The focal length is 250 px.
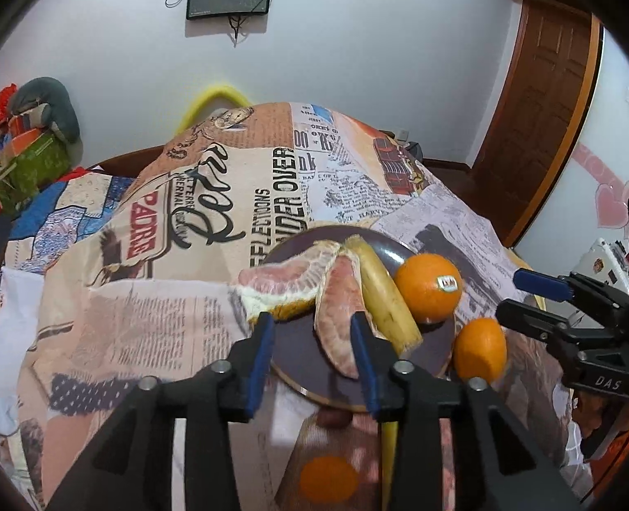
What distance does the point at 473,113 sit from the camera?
5.166 feet

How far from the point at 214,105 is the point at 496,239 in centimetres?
135.1

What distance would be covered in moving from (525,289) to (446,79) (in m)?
1.90

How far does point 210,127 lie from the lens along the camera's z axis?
0.49m

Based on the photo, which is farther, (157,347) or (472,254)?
(472,254)

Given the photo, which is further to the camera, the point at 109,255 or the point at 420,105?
the point at 420,105

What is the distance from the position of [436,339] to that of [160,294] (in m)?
0.25

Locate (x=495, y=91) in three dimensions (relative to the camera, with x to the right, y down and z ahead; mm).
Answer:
(1532, -1387, 1378)

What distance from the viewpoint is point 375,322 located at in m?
0.19

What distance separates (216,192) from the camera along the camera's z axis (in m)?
0.36

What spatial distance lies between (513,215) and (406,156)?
67.79 inches

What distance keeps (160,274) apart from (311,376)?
0.17 metres

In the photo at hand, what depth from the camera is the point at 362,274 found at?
7.87 inches

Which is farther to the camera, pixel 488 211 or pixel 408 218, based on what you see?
pixel 488 211

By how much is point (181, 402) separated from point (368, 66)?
164.3cm

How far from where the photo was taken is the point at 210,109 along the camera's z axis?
1098mm

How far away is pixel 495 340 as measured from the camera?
16.1 centimetres

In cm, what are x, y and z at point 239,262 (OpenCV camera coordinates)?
(-7.4, 0.7, 24.3)

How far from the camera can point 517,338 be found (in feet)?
0.74

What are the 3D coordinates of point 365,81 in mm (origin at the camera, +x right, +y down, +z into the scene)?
(306, -1051, 1242)

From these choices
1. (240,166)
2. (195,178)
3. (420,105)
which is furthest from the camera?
(420,105)

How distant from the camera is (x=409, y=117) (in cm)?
151.3

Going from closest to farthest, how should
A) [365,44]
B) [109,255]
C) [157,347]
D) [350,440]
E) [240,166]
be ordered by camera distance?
[350,440] → [157,347] → [109,255] → [240,166] → [365,44]
